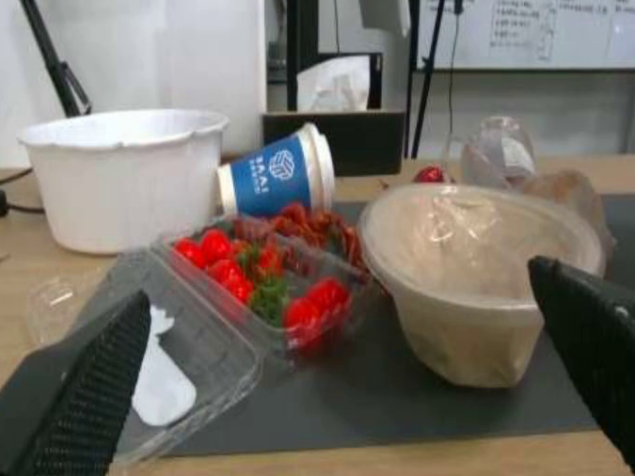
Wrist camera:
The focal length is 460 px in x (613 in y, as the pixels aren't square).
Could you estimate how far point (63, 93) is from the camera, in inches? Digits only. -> 24.3
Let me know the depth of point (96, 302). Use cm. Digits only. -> 34.9
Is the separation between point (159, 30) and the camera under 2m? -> yes
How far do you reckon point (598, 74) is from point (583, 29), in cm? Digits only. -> 49.0
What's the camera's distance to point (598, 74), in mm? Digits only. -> 2959
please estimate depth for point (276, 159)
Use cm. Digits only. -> 47.8
